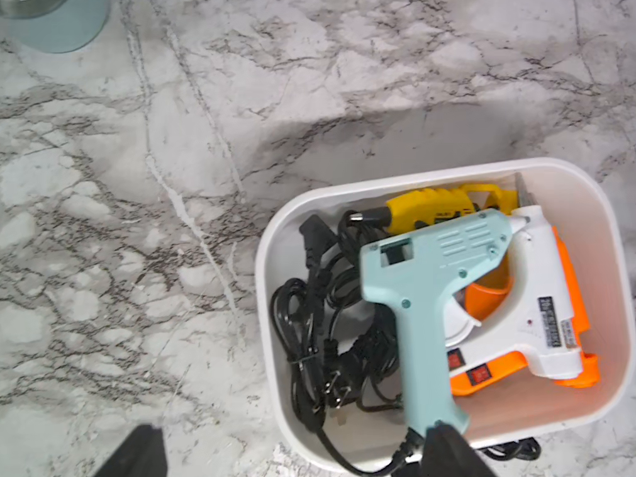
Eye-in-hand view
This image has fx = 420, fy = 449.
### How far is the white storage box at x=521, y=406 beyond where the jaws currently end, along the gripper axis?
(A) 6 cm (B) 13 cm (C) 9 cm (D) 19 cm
B

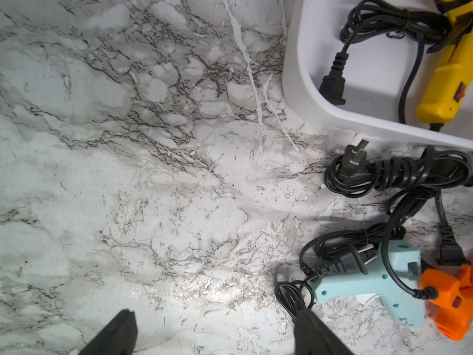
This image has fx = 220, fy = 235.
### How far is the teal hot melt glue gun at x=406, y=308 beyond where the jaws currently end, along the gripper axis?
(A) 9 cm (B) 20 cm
A

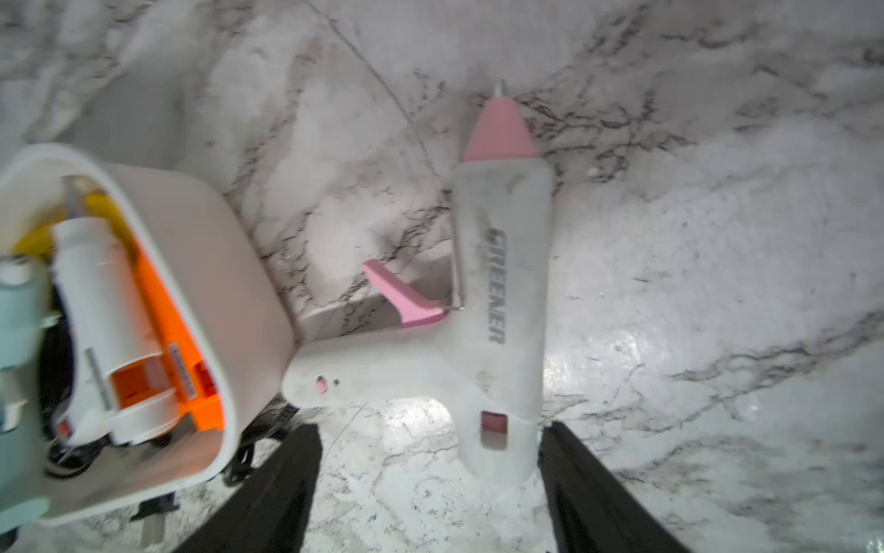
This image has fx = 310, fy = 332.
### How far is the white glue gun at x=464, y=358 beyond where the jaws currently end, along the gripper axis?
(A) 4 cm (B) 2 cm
A

